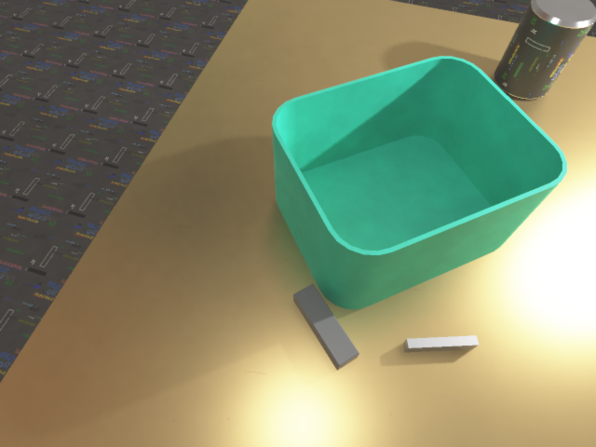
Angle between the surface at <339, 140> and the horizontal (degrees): 90
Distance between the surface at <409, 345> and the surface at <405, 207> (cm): 16
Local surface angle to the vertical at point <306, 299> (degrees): 90
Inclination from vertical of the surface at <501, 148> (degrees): 0
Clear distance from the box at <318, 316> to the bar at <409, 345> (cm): 4
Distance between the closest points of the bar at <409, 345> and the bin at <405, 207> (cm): 4
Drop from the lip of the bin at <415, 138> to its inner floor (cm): 11
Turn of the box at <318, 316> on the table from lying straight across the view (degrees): 59
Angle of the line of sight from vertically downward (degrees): 32
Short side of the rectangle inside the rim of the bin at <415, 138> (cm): 17
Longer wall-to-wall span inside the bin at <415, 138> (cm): 21
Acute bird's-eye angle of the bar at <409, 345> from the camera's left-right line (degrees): 3
